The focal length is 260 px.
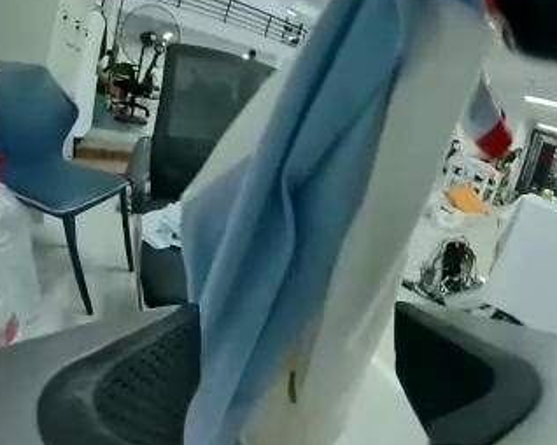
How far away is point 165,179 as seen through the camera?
78.1 centimetres

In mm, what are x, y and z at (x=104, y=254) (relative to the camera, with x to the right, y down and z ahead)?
(-811, 173, 1146)

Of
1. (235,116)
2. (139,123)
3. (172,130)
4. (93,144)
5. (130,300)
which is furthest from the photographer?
(139,123)

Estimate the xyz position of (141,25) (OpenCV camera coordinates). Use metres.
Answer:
(-2.945, -3.895, 4.198)

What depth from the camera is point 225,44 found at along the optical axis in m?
5.624

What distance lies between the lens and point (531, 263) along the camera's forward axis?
80.1 centimetres

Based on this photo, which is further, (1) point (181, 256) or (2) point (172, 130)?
(2) point (172, 130)

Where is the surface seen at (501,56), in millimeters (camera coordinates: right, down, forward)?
(3566, -2510, 2823)

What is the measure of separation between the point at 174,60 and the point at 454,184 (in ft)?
11.071

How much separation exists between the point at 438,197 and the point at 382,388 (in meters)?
2.657

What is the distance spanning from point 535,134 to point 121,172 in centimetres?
845.3

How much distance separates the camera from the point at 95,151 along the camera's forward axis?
1.897m

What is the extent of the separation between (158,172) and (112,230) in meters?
0.801

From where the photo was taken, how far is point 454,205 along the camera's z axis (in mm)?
2476

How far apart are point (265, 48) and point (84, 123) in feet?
17.760

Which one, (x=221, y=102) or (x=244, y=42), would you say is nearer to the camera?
(x=221, y=102)

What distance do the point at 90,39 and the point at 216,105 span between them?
1605mm

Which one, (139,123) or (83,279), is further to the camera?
(139,123)

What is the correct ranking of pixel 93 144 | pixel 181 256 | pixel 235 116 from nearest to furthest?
1. pixel 181 256
2. pixel 235 116
3. pixel 93 144

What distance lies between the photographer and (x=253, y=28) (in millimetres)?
5609

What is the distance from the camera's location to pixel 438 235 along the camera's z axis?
2.350 m

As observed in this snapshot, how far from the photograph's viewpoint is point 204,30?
17.401 feet

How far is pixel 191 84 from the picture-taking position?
74.5 cm
